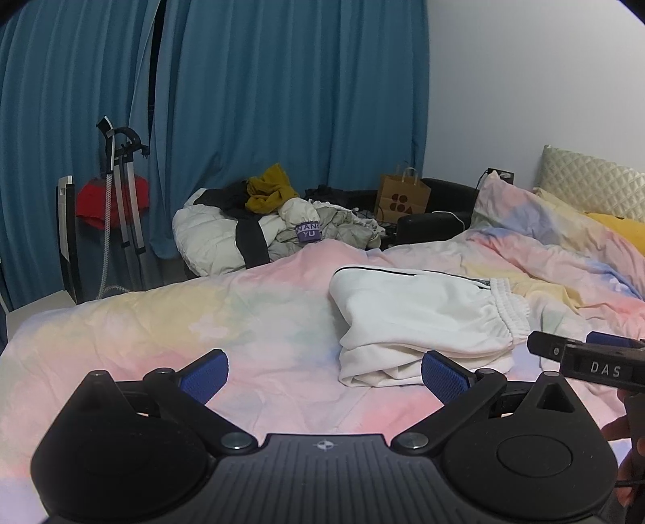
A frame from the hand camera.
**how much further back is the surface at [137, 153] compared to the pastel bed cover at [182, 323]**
About 25.9 in

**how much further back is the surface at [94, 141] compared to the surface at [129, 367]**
About 25.2 in

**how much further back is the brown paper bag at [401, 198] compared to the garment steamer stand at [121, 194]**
About 23.0 in

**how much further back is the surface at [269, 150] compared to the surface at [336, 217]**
About 8.3 in

